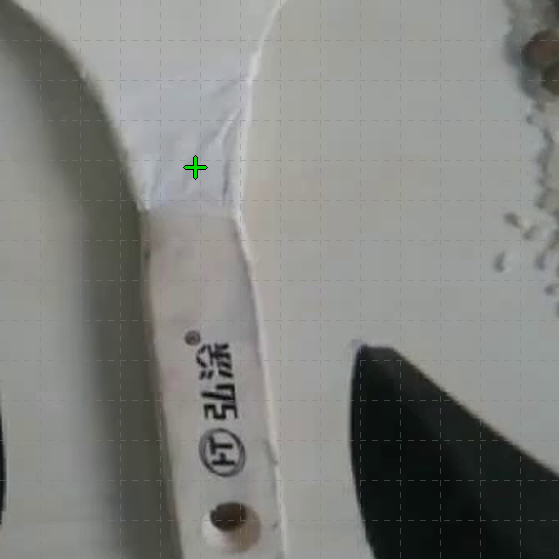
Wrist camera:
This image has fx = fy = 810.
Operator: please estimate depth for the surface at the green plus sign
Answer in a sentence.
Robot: I'd say 6.6 inches.
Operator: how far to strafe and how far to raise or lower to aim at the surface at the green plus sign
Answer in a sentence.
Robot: Slide 0.2 inches right and 0.7 inches up.
